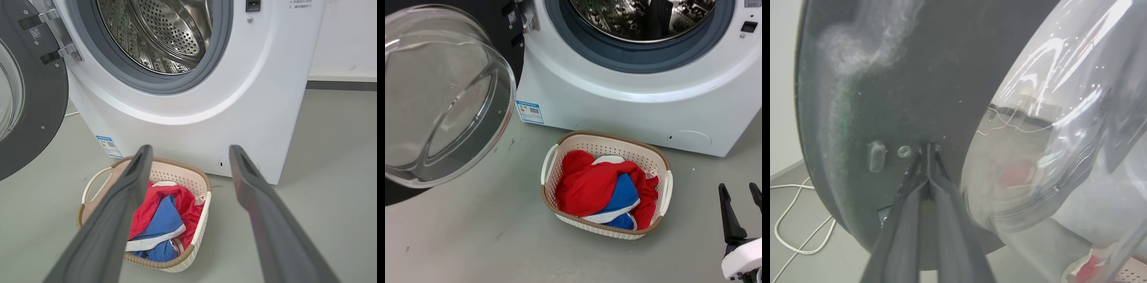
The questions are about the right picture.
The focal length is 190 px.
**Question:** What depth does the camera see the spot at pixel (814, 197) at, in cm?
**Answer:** 68.5 centimeters.

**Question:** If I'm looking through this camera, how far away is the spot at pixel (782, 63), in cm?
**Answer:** 54.4 centimeters.

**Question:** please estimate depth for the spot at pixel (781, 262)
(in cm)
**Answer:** 49.5 centimeters.

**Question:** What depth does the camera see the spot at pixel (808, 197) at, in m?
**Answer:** 0.680 meters.

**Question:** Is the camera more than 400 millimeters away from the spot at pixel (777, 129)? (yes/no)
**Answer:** Yes.

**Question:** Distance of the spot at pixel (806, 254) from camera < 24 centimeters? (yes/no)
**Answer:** No.

